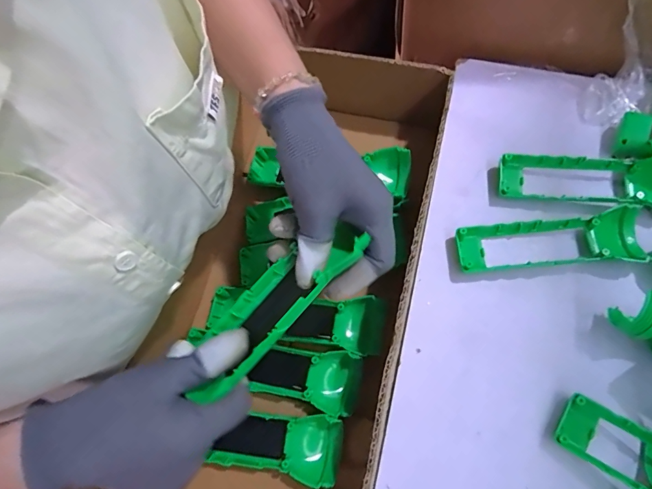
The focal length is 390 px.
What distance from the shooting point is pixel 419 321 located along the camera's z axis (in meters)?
0.331

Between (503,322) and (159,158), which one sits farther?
(503,322)

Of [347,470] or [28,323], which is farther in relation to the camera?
[347,470]

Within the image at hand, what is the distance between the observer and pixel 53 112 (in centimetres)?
18.0

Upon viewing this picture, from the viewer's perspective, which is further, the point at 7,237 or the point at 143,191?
the point at 143,191

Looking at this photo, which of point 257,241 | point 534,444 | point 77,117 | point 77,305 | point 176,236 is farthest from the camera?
point 257,241

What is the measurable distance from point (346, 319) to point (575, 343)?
19.6 cm

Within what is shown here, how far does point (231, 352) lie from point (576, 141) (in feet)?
1.258

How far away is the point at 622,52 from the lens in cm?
35.4

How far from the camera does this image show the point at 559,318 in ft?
1.025

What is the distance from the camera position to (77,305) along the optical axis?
212 millimetres

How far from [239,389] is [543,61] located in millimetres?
437

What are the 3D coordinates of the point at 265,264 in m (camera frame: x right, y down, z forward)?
(-0.059, 0.021, 0.397)

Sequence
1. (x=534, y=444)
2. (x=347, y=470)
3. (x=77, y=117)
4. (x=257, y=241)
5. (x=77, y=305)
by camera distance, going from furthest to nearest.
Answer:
1. (x=257, y=241)
2. (x=347, y=470)
3. (x=534, y=444)
4. (x=77, y=305)
5. (x=77, y=117)

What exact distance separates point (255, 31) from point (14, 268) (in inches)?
8.00

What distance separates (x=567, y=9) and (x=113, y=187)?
418mm

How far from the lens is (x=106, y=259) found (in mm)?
214

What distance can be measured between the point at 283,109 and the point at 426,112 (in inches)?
9.25

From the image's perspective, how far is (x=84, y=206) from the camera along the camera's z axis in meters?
0.203

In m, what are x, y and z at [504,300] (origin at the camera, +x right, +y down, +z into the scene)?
(0.159, 0.050, 0.325)

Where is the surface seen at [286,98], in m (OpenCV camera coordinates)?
(-0.025, -0.095, 0.255)

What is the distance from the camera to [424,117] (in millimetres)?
432

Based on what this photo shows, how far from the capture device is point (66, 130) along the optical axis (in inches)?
7.30
